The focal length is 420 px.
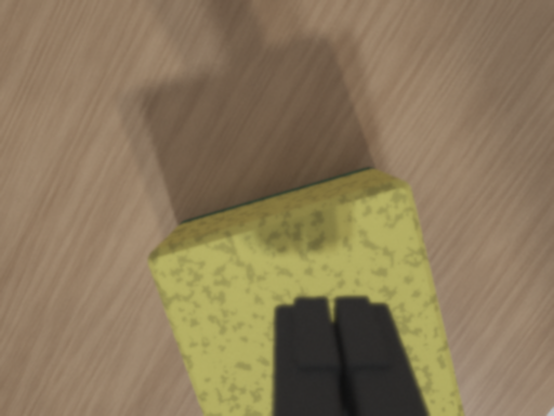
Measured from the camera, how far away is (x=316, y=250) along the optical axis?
11.1 centimetres

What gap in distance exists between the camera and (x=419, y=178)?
0.480 ft

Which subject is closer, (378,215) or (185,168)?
(378,215)

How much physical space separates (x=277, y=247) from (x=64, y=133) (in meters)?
0.088

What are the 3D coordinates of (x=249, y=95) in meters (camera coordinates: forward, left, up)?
(0.141, 0.009, 0.038)

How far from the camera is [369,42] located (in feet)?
0.452

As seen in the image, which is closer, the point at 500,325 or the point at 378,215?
the point at 378,215

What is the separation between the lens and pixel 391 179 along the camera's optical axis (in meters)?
0.112

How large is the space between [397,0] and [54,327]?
0.167 metres

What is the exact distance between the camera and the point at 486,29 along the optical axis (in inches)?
5.40

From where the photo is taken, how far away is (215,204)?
0.486 ft

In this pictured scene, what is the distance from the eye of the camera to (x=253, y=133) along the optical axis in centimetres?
14.3

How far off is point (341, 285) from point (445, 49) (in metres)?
0.087

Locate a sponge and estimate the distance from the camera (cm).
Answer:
[287,260], 11.1 cm

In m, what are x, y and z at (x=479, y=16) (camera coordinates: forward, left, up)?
(0.136, -0.066, 0.062)

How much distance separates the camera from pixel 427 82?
0.460 ft

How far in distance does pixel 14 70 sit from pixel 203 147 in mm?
67
